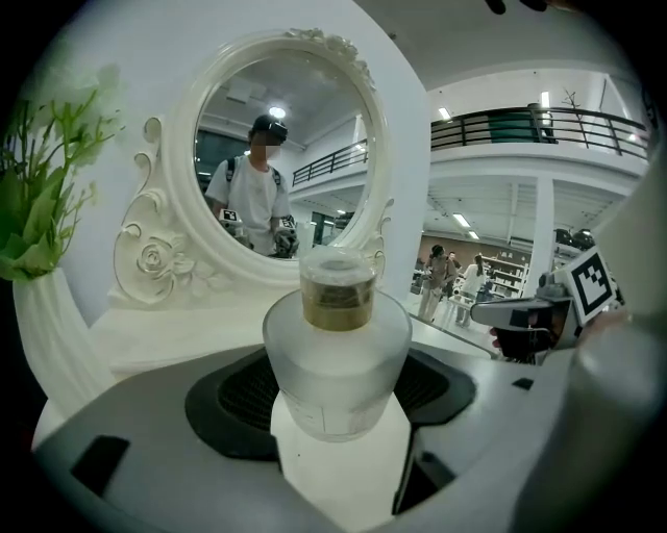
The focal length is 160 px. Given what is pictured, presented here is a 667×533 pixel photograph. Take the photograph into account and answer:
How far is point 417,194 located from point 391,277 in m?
0.41

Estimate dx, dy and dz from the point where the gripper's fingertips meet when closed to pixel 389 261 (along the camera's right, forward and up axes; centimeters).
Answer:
(19.8, 46.4, 6.9)

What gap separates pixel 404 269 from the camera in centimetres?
69.3

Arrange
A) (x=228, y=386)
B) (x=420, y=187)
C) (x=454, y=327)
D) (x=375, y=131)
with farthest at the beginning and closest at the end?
(x=454, y=327)
(x=420, y=187)
(x=375, y=131)
(x=228, y=386)

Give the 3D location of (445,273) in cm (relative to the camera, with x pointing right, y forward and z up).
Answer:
(214.5, 267.9, -14.1)

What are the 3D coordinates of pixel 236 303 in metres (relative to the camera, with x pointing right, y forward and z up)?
(-0.191, 0.271, -0.073)

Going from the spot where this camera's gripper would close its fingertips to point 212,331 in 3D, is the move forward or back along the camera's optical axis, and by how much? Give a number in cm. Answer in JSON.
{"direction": "forward", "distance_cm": 8.3}

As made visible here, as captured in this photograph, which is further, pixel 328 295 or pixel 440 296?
pixel 440 296

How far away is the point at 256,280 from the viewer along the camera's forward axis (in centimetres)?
28.3

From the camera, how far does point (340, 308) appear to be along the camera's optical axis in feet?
0.23

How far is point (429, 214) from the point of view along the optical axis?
163.96 inches

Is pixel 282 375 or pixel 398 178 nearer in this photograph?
pixel 282 375

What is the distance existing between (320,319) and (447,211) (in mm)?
5304

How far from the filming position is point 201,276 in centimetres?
22.5

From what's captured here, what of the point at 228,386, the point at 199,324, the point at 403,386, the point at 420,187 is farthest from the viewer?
the point at 420,187

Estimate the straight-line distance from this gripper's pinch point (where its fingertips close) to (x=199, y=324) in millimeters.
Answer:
242

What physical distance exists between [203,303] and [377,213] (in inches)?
18.70

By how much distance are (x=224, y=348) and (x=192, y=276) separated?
5.50 inches

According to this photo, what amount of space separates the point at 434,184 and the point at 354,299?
3655 millimetres

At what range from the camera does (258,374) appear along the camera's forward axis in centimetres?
8.2

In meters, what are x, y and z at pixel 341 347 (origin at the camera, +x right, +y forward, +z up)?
(0.003, 0.071, -0.039)

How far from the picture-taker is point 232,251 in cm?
24.5

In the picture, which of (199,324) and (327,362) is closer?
(327,362)

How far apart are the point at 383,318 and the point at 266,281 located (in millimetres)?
263

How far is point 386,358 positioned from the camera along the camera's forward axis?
0.227ft

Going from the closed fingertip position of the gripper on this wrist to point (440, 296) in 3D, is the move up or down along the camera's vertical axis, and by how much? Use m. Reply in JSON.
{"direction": "down", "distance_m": 0.531}

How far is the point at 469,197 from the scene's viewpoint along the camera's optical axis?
284.7cm
